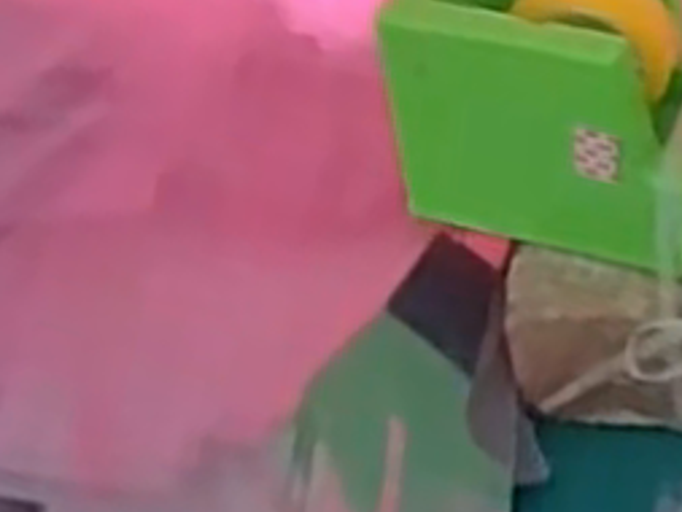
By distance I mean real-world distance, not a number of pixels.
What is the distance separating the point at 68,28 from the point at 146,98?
5.9cm

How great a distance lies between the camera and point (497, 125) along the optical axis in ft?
1.60

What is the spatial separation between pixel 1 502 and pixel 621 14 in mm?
202

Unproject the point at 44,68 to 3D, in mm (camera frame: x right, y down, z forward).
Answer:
(-91, -58, 581)

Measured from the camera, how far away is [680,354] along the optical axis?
49.7 cm

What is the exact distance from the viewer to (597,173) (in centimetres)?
48.1

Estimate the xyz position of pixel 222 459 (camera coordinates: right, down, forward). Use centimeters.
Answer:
(-3.0, 5.2, 48.8)

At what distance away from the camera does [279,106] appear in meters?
0.58

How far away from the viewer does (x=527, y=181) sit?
1.614 feet

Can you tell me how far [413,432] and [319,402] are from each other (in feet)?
0.10

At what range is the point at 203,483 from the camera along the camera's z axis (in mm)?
483

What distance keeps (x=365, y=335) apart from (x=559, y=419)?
67 mm

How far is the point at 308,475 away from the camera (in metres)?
0.50

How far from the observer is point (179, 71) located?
58.2 cm

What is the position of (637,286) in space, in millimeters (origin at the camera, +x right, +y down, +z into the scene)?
(80, 9, 496)

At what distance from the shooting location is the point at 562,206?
19.30 inches
